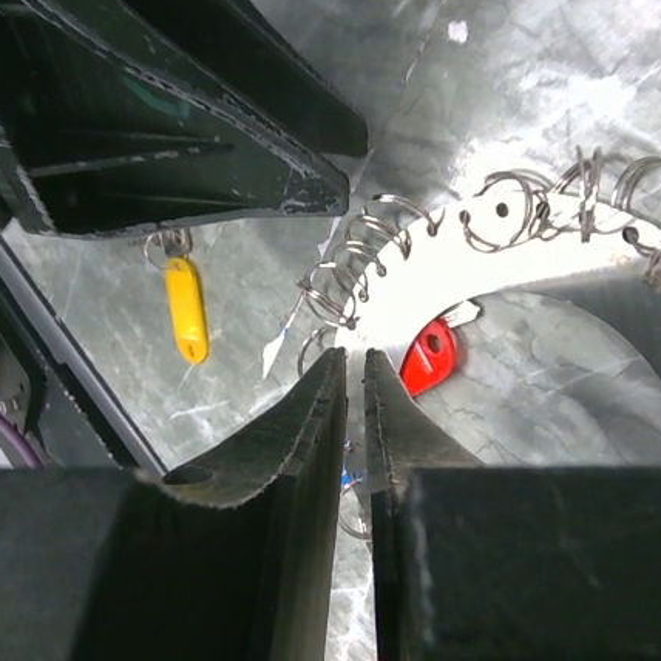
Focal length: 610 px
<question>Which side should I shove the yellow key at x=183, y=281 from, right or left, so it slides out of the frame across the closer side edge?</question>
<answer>Right</answer>
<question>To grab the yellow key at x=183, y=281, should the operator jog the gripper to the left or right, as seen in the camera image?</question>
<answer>Left</answer>
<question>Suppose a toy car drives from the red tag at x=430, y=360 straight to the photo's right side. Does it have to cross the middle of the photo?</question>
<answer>No</answer>
